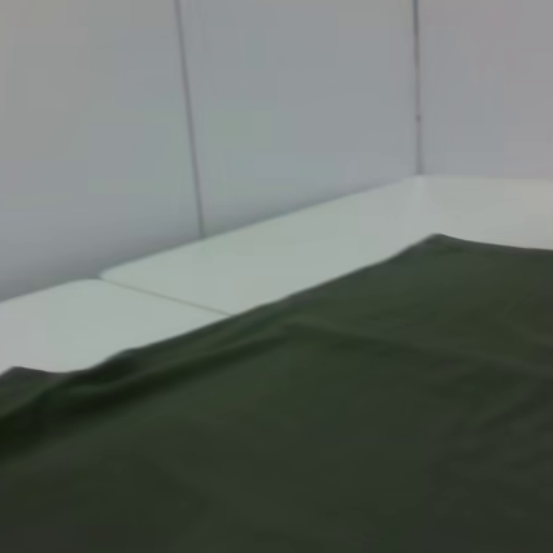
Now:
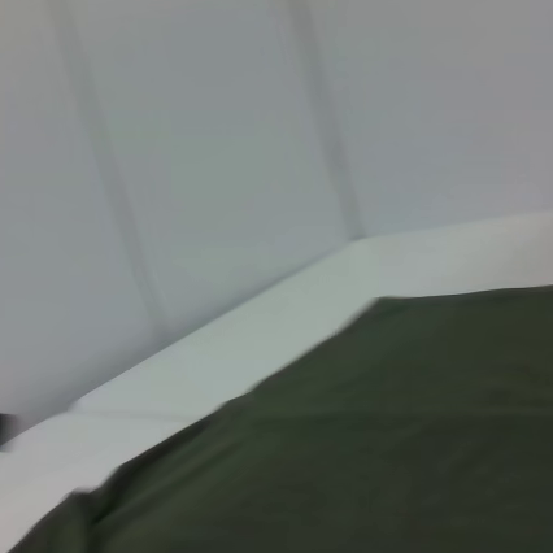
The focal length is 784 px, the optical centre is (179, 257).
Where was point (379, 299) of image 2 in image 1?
[436, 236]
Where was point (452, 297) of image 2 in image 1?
[514, 250]
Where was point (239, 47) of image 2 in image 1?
out of view
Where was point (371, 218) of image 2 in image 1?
[440, 155]
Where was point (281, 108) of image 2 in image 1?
[375, 17]
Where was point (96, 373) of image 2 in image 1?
[128, 250]
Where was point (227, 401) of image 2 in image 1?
[259, 304]
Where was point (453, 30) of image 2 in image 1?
out of view
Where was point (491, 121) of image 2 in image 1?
out of view
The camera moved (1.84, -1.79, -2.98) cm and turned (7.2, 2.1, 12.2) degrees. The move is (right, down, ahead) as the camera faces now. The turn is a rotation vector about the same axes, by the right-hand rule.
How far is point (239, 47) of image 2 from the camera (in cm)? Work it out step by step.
Same point in image 1: out of view, so can't triangulate
Depth by eye ≈ 118.0 cm
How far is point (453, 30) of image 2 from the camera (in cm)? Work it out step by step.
Same point in image 1: out of view, so can't triangulate
Depth by eye ≈ 106.1 cm
